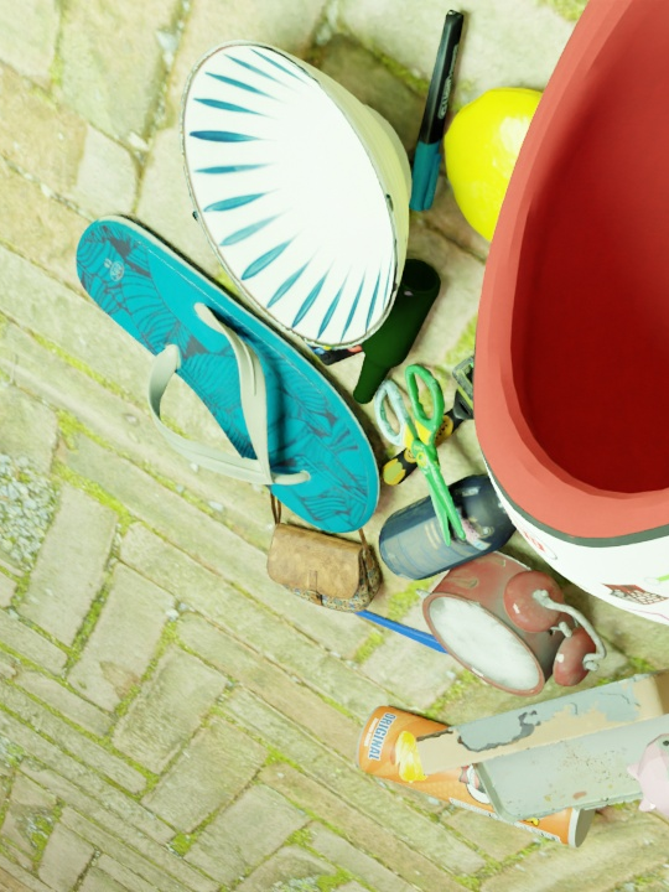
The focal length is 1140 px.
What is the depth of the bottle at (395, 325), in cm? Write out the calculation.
Edge pixels: (430, 264), (358, 403)
Real size parallel to the image plane ≈ 10.2 cm
Size in pixels = √((430 - 358)² + (403 - 264)²) = 157 px
Distance from the camera = focal length · real size / size in pixels = 1140 · 10.2 / 157 = 74.1 cm
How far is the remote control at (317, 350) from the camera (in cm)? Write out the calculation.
Edge pixels: (191, 212), (362, 353)
Real size parallel to the image plane ≈ 14.8 cm
Size in pixels = √((362 - 191)² + (353 - 212)²) = 222 px
Distance from the camera = focal length · real size / size in pixels = 1140 · 14.8 / 222 = 76.0 cm
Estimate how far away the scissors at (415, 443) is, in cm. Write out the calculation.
Edge pixels: (413, 363), (444, 544)
Real size parallel to the image plane ≈ 12.6 cm
Size in pixels = √((444 - 413)² + (544 - 363)²) = 184 px
Distance from the camera = focal length · real size / size in pixels = 1140 · 12.6 / 184 = 78.1 cm
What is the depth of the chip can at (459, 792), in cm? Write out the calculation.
Edge pixels: (361, 732), (592, 817)
Real size parallel to the image plane ≈ 22.0 cm
Size in pixels = √((592 - 361)² + (817 - 732)²) = 246 px
Distance from the camera = focal length · real size / size in pixels = 1140 · 22.0 / 246 = 102.0 cm
